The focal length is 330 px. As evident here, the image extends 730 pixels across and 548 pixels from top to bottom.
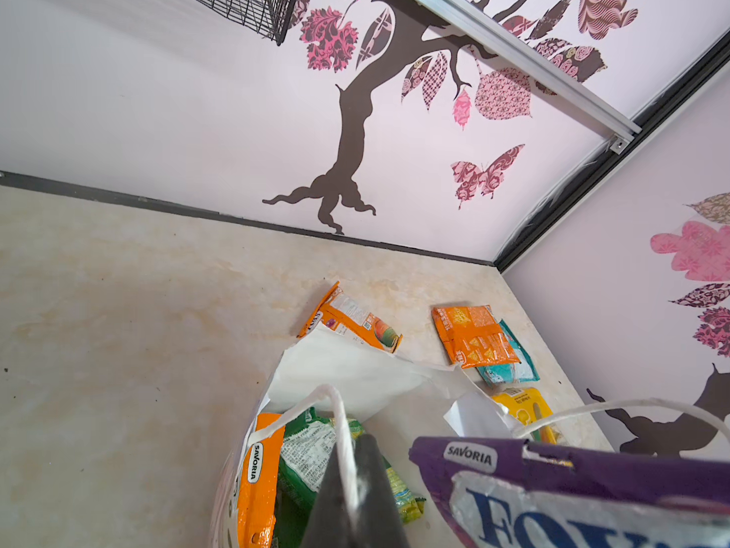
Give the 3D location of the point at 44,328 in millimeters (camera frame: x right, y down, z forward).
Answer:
(-355, 56, 355)

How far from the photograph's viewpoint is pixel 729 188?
667mm

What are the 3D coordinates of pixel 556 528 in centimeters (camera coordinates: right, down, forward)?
(5.9, 7.4, 10.8)

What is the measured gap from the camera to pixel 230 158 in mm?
550

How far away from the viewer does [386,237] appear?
82.6cm

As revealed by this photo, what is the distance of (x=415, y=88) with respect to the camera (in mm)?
576

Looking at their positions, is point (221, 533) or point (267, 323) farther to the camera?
point (267, 323)

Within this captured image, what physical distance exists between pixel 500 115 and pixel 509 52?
0.487ft

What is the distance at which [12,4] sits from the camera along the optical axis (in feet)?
1.13

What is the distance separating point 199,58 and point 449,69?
0.39 meters

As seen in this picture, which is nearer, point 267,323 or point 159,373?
point 159,373

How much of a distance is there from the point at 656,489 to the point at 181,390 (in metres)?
0.42

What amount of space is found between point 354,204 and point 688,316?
71.2cm

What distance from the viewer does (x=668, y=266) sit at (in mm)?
734

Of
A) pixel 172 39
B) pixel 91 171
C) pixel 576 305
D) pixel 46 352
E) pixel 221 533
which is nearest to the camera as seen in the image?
pixel 221 533

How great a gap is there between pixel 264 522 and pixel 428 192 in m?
0.67

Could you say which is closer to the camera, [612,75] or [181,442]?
[181,442]

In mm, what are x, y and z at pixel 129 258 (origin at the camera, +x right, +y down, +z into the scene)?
(-330, -20, 452)

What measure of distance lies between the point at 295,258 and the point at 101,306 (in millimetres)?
297

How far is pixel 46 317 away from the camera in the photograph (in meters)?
0.36

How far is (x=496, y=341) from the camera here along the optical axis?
26.37 inches

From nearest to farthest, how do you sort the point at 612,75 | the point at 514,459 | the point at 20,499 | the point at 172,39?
the point at 514,459
the point at 20,499
the point at 172,39
the point at 612,75

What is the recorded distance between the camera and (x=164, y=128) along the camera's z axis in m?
0.48
